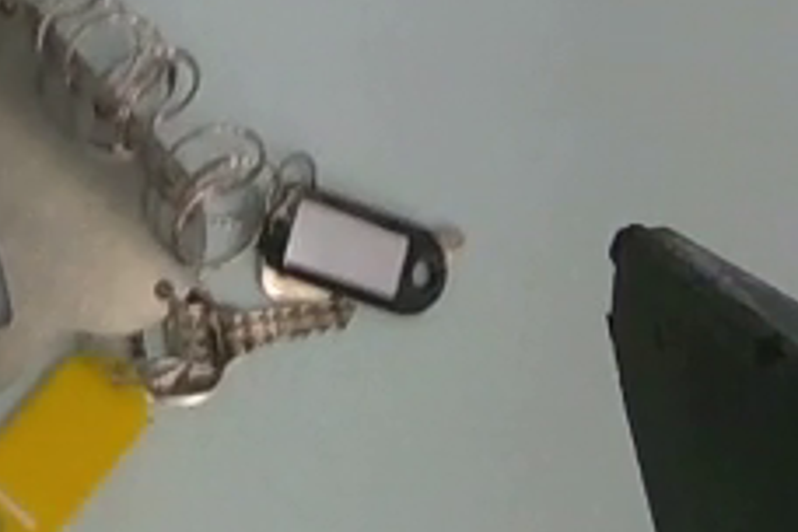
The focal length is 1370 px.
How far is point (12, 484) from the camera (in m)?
0.268
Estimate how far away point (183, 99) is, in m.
0.297
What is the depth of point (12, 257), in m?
0.276
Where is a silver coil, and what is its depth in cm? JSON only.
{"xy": [120, 89], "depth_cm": 29.2}
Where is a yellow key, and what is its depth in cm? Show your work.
Position in the image: (33, 474)
Endpoints: (1, 421), (90, 495)
Size in pixels = √((90 − 1)² + (495 − 421)²) = 116 px
Real size ≈ 2.3 cm
Distance from the camera = focal length × real size / size in pixels = 1370 × 2.3 / 116 = 27.2 cm
